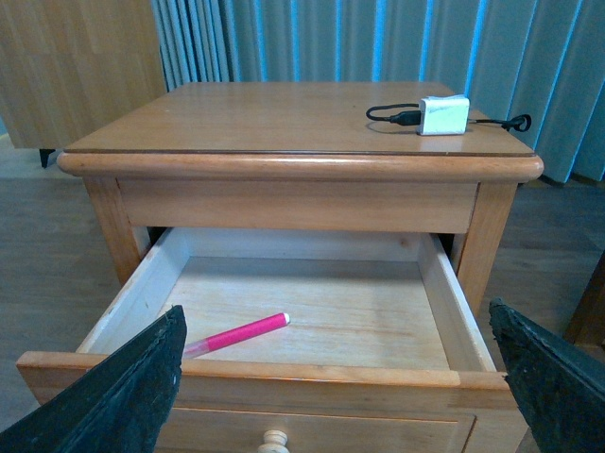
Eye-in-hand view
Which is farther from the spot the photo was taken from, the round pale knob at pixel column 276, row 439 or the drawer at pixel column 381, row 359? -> Farther: the drawer
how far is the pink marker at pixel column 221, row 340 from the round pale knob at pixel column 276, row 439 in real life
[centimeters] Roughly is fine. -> That's roughly 15 cm.
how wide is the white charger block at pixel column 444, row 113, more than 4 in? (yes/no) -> no
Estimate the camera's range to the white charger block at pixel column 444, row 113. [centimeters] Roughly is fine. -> About 38 cm.
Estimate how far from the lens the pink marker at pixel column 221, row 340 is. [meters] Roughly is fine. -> Close to 0.41 m.
